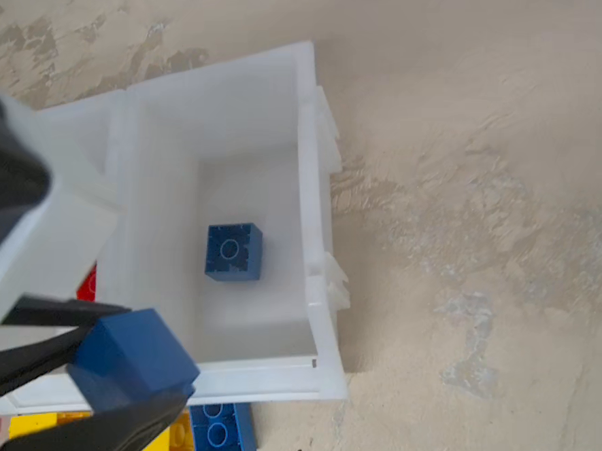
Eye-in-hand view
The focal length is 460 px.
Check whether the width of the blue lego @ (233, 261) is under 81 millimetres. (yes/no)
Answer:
yes
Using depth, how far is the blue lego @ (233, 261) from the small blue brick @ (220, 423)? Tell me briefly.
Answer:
About 96 millimetres, straight-line.
